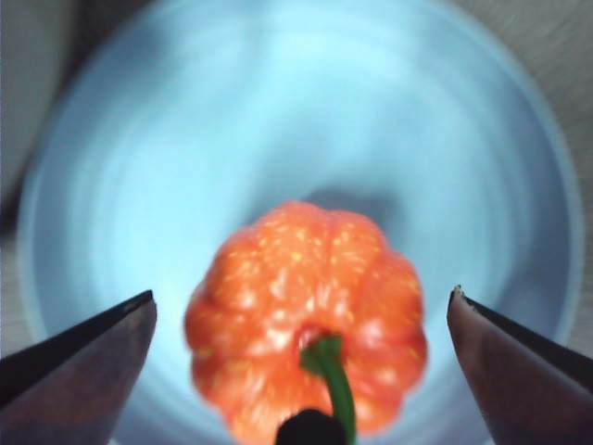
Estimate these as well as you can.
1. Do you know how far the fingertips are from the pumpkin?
1.5 centimetres
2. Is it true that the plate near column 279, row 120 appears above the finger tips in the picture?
yes
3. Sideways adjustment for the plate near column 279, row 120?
1.0 centimetres left
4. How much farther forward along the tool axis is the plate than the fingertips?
6.4 centimetres
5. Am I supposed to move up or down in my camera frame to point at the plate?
up
